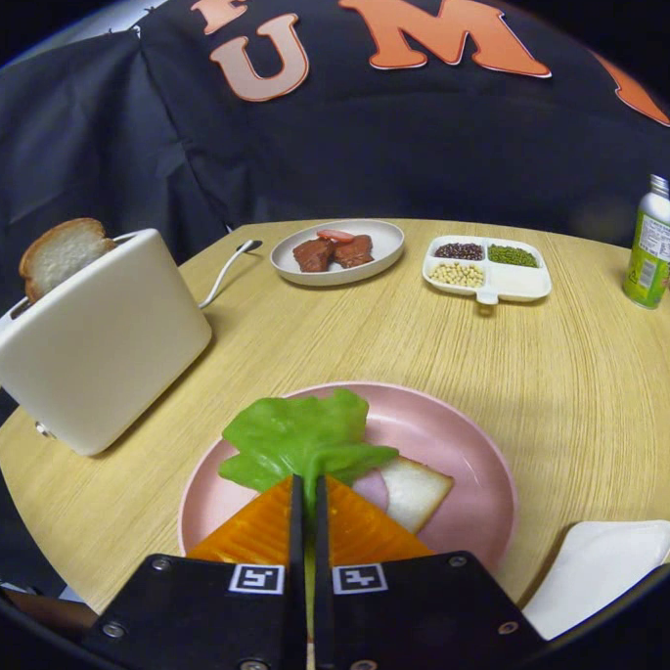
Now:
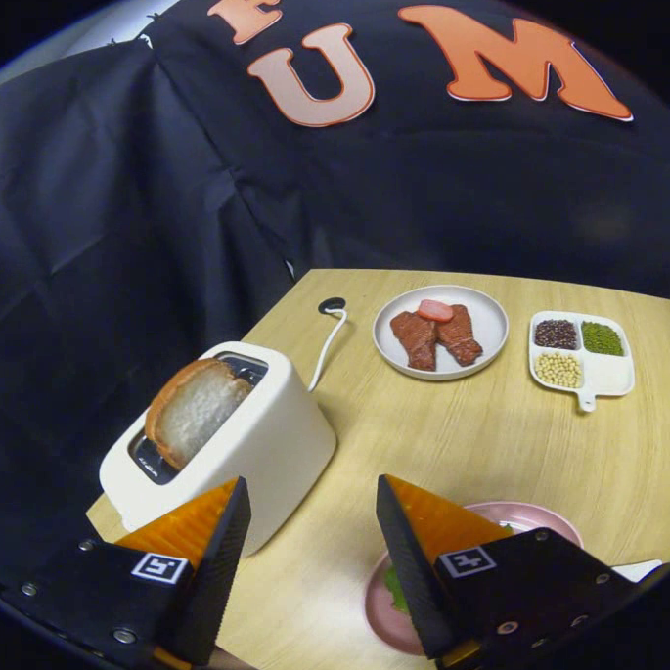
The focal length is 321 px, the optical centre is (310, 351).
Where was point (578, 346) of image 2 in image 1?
[482, 259]
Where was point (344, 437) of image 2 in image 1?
[222, 337]
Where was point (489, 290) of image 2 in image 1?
[397, 223]
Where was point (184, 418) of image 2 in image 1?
[52, 258]
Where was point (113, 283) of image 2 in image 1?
hidden
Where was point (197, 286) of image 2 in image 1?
hidden
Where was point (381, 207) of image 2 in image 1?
[312, 169]
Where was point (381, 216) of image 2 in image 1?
[312, 177]
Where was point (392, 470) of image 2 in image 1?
[261, 364]
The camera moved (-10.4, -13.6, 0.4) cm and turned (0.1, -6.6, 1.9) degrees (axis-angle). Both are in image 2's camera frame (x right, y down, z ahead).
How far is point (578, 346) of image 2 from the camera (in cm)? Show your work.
In image 1: (482, 259)
Lens distortion: too large to triangulate
Estimated depth ≈ 32.5 cm
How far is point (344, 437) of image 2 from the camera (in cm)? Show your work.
In image 1: (222, 337)
Lens distortion: too large to triangulate
Estimated depth ≈ 38.1 cm
